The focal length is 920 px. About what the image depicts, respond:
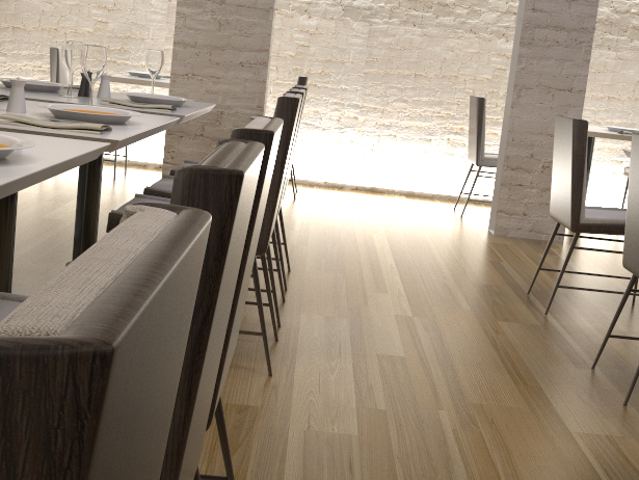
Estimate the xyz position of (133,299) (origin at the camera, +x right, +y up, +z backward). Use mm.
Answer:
(-87, -28, -439)

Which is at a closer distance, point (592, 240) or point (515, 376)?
point (515, 376)

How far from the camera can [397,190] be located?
7.67m

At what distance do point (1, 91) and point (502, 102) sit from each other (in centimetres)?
476

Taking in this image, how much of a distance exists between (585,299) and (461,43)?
135 inches

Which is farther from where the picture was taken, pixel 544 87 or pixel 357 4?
pixel 357 4

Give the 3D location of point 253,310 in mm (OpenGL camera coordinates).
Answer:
(-268, -283, -3777)

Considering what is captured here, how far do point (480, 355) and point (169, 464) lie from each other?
262 cm

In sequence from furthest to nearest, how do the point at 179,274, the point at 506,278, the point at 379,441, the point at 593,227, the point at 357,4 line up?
1. the point at 357,4
2. the point at 506,278
3. the point at 593,227
4. the point at 379,441
5. the point at 179,274

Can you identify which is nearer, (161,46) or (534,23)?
(534,23)

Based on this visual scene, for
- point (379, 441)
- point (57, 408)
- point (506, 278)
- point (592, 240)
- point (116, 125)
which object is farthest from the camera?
point (592, 240)

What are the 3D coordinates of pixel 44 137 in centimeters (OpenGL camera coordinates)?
(-68, 25, -231)

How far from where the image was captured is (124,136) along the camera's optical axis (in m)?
2.54

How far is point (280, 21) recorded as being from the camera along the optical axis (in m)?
7.41

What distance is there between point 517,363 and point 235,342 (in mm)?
1852

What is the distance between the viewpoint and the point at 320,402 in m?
2.84

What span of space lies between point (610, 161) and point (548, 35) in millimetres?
2013

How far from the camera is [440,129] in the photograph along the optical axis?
7567 millimetres

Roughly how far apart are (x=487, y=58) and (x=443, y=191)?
1.16 m

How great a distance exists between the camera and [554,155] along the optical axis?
441 cm

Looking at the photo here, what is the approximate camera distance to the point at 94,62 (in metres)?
3.13

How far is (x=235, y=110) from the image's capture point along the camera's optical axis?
239 inches

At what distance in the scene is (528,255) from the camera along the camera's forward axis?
5624 mm
